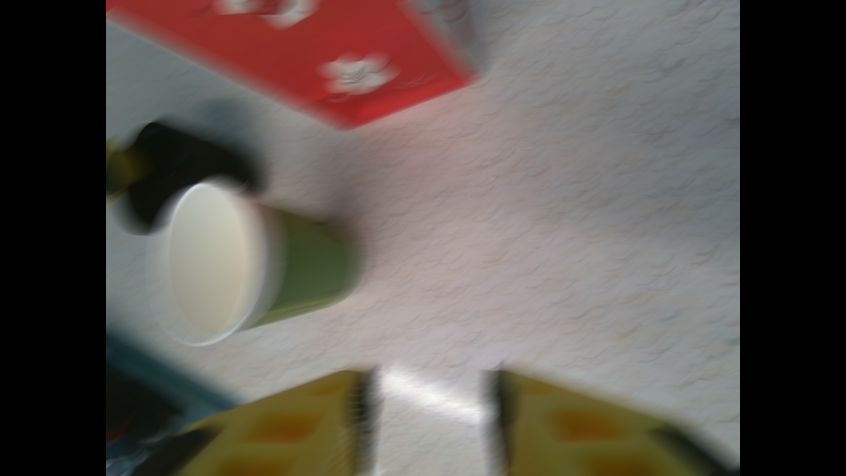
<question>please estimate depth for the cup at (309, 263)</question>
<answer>That's 9.0 inches.</answer>
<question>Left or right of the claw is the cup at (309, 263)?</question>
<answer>Left, as far as I can tell.</answer>
